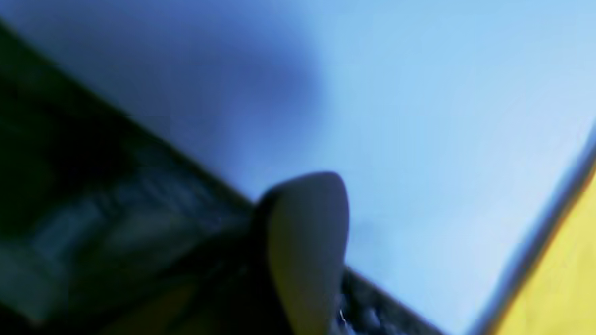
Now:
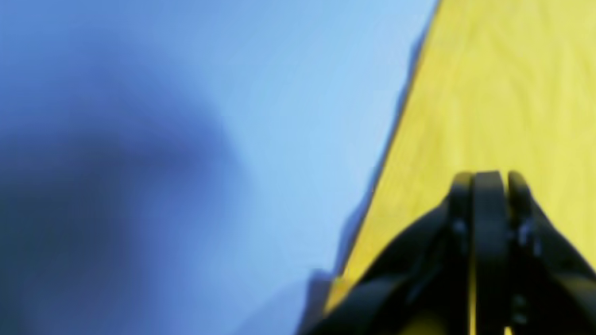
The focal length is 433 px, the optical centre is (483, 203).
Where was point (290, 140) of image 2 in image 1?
[593, 18]
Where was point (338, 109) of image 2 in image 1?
out of view
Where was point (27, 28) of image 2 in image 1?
out of view
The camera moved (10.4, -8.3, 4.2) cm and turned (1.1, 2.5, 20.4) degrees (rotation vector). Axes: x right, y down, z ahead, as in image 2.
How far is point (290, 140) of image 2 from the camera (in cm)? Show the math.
Same point in image 1: (593, 18)
Lens distortion: small
Without the rotation = (593, 18) rotated by (-1.1, -2.5, -20.4) degrees = (504, 6)
Disparity in x = 504 - 290 = 214 px
Pixels from centre = 504 - 483 = 21 px
Depth = (focal length * move right - pixels from centre * move ahead) / disparity = (433 * 10.4 - 21 * 4.2) / 214 = (4503.2 - 88.2) / 214 = 4415 / 214 = 20.6 cm
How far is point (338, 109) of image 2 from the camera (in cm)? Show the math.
Same point in image 1: out of view, so can't triangulate
Estimated depth: about 21.6 cm
